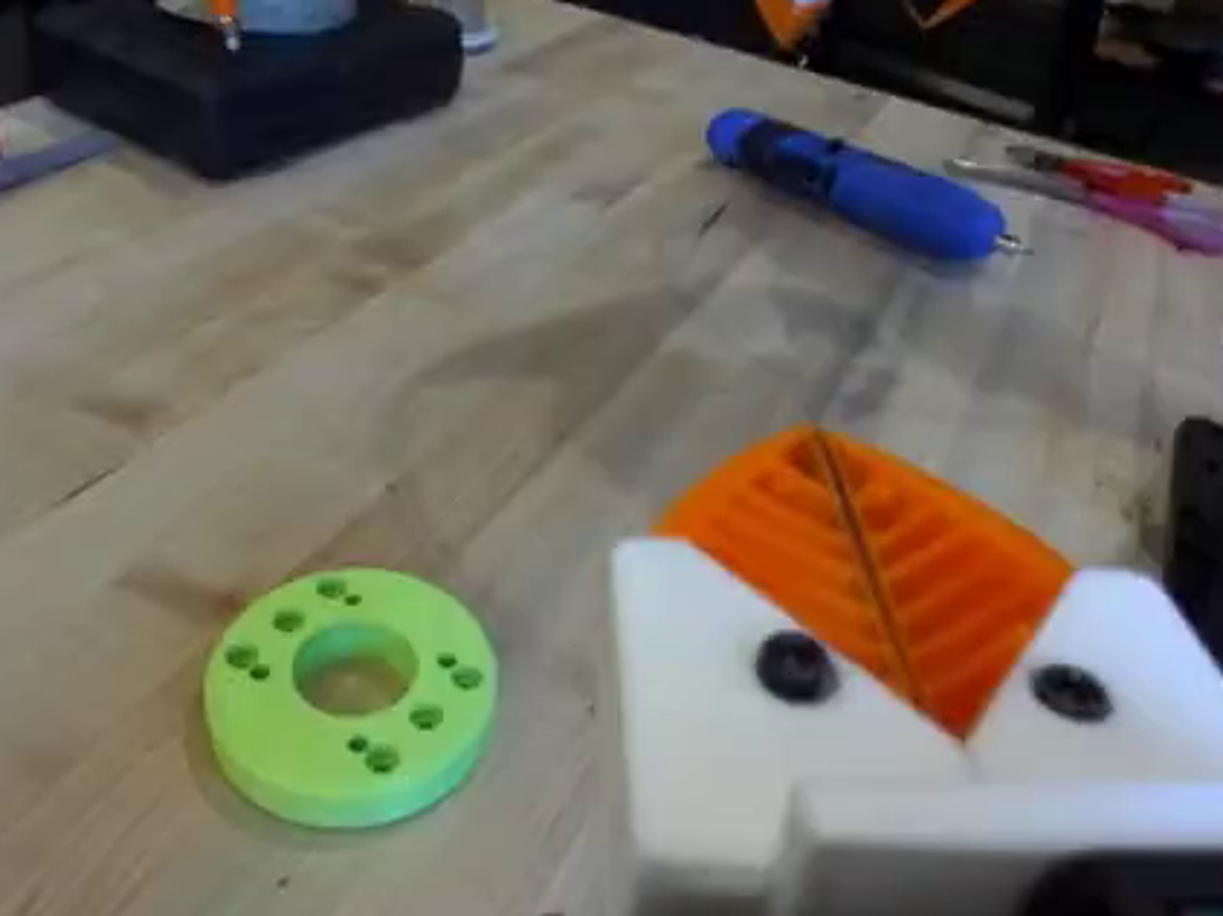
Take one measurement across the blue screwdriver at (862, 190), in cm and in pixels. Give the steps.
Real size ≈ 21.8 cm
Edges: (707, 136), (1022, 247)
Apparent size = √((1022 − 707)² + (247 − 136)²) = 334 px
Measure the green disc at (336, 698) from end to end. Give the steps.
Real size ≈ 8.5 cm
Edges: (207, 698), (494, 698)
Apparent size = 494 − 207 = 287 px
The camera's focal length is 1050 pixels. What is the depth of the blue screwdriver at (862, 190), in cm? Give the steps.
Distance = focal length × real size / apparent size = 1050 × 21.8 / 334 = 68.5 cm
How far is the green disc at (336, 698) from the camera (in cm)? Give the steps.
Distance = focal length × real size / apparent size = 1050 × 8.5 / 287 = 31.1 cm
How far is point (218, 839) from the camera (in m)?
0.297
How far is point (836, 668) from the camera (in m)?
0.110
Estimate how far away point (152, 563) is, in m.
0.377
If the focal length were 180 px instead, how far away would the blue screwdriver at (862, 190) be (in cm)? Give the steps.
Distance = focal length × real size / apparent size = 180 × 21.8 / 334 = 11.7 cm
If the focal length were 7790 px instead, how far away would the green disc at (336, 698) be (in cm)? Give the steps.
Distance = focal length × real size / apparent size = 7790 × 8.5 / 287 = 230.7 cm
